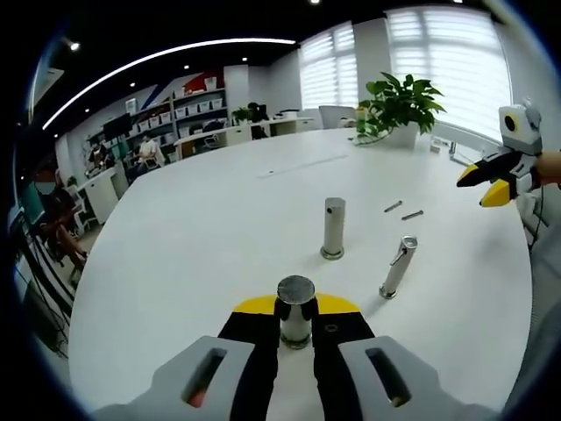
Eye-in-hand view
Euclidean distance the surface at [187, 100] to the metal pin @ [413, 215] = 556.2 cm
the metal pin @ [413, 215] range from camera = 24.8 cm
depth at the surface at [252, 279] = 17.8 cm
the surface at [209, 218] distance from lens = 28.6 cm
